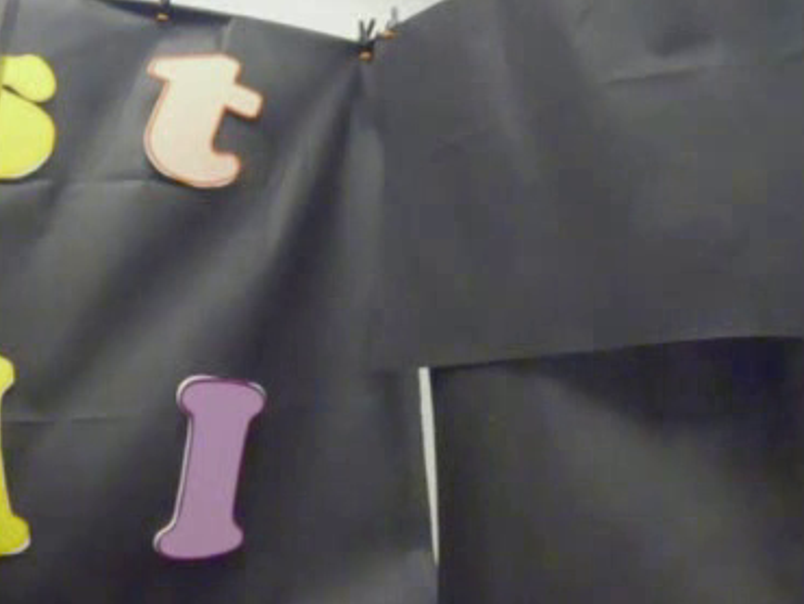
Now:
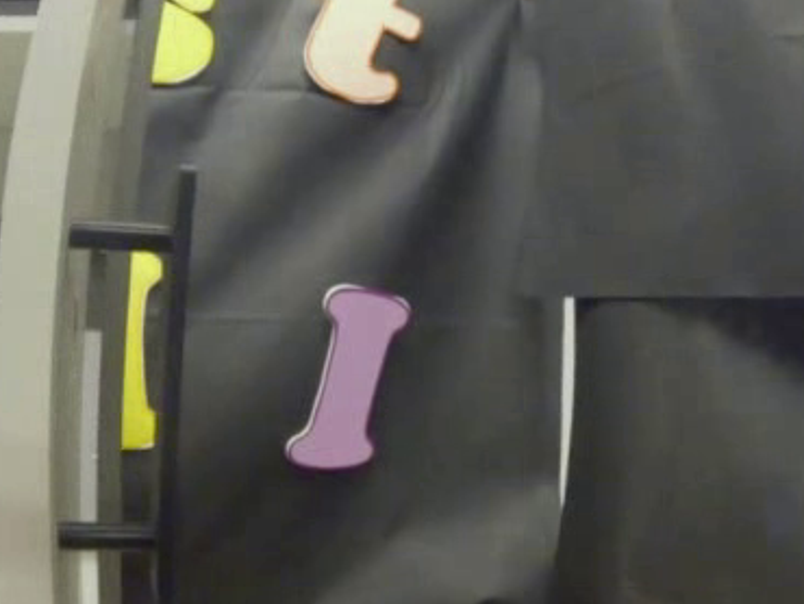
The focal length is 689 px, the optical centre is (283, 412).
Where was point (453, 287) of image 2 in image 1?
[308, 367]
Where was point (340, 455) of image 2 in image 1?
[209, 543]
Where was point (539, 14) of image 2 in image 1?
[379, 79]
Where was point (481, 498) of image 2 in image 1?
[356, 571]
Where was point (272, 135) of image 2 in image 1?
[117, 227]
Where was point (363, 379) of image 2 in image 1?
[225, 467]
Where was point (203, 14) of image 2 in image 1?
[43, 103]
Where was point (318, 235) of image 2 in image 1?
[168, 326]
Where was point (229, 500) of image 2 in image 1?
[102, 598]
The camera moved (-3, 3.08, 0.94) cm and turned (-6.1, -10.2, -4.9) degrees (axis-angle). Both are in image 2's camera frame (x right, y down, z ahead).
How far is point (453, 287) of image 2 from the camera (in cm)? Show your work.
Same point in image 1: (308, 367)
Lens distortion: too large to triangulate
Depth by eye ~ 97.6 cm
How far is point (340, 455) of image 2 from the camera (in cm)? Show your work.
Same point in image 1: (209, 543)
Lens distortion: too large to triangulate
Depth by eye ~ 97.9 cm
